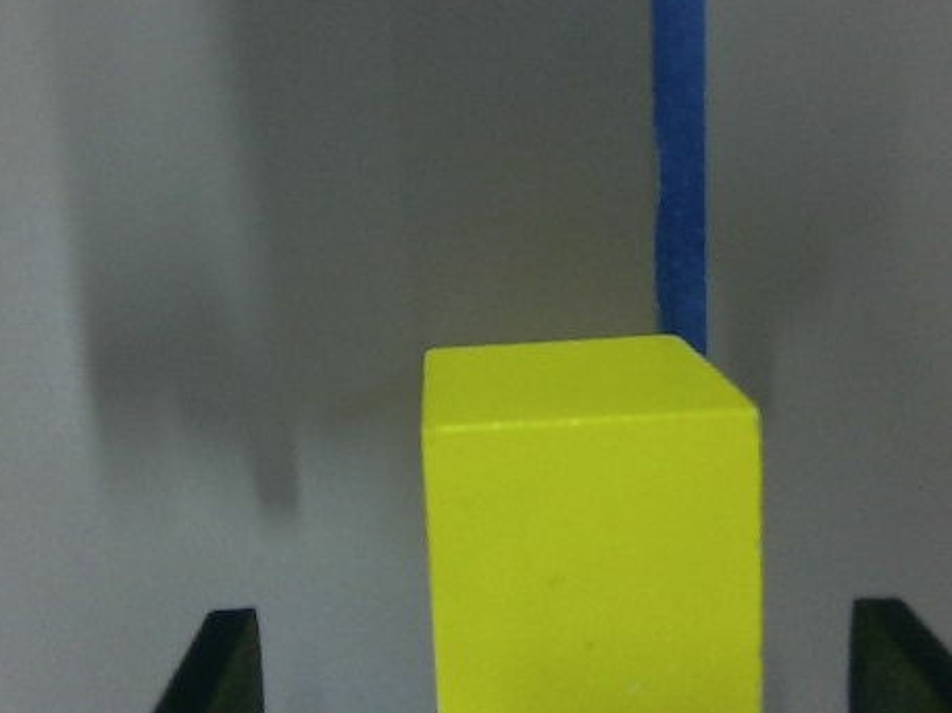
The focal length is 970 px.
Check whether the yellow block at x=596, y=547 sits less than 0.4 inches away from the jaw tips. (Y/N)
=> N
